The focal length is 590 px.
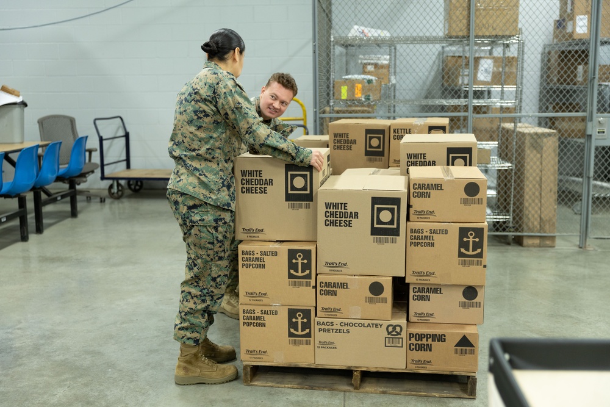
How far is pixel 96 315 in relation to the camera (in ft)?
12.1

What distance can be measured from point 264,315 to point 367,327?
18.6 inches

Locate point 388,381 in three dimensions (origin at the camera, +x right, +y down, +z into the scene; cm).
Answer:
(39, 83, 278)

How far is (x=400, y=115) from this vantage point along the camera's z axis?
198 inches

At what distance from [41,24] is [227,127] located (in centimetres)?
621

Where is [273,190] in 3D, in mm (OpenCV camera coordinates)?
(-141, -58, 2666)

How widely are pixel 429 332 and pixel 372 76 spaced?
329 cm

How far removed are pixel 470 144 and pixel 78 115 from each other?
20.6 feet

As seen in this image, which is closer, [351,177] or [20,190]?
[351,177]

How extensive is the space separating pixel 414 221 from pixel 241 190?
0.78 metres

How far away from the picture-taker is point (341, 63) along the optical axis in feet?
22.7

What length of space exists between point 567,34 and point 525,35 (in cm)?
107

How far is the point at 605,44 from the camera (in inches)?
243

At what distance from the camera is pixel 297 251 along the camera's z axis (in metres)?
2.62

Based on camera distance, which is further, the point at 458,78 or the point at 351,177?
the point at 458,78

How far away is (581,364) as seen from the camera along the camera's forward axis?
88cm

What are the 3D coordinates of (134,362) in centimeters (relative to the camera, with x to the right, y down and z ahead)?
(-88, 82, 304)

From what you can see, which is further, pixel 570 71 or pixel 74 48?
pixel 74 48

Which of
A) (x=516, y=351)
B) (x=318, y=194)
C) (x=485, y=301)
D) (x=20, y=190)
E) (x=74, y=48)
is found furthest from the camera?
(x=74, y=48)

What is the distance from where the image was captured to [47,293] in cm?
410

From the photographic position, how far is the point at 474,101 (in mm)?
5215

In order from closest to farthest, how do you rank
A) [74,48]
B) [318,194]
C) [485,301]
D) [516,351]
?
[516,351] → [318,194] → [485,301] → [74,48]

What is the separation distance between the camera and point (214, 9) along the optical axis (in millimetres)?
7379
